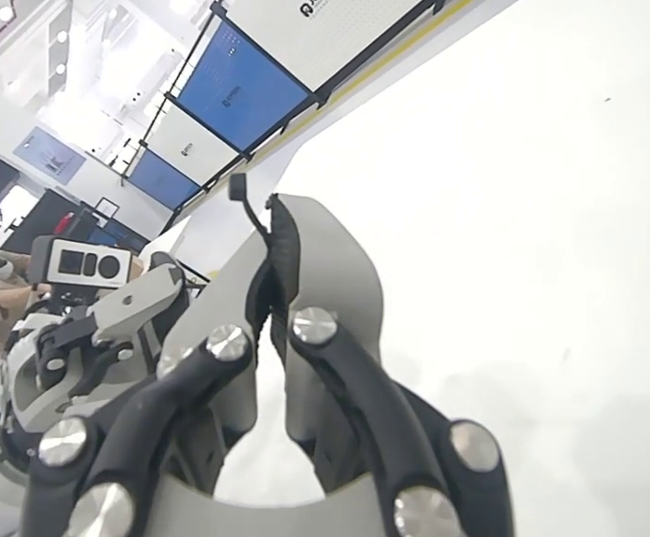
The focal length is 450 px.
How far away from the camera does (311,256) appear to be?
0.333ft

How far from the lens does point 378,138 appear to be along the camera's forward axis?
0.533 meters

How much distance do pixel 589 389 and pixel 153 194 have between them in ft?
17.439

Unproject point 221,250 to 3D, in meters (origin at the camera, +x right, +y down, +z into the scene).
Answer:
(-0.779, -0.164, 3.160)

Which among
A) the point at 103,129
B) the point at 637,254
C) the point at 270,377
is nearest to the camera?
the point at 637,254

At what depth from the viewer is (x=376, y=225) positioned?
42.3cm

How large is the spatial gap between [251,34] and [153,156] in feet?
6.980

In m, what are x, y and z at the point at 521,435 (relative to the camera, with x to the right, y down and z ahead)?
(0.091, 0.076, 0.215)

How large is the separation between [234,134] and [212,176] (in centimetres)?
75.1

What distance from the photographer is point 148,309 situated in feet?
0.698

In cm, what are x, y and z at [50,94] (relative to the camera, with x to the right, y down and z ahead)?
(-398.9, -256.6, 550.3)

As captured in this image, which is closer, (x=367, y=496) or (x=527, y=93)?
(x=367, y=496)

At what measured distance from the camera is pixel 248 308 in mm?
97

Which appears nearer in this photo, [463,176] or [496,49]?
[463,176]

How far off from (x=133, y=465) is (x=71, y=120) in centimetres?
685.7

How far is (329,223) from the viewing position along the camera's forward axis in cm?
10.6

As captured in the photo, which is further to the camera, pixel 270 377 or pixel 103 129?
pixel 103 129

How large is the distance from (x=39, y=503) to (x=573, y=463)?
0.201m

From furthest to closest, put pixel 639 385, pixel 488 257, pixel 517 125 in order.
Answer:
pixel 517 125 → pixel 488 257 → pixel 639 385

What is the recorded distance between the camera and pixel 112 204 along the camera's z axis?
4.632 meters

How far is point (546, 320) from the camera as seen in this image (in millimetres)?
239

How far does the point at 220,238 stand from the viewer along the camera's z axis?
3.384 metres

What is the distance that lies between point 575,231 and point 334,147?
0.438m
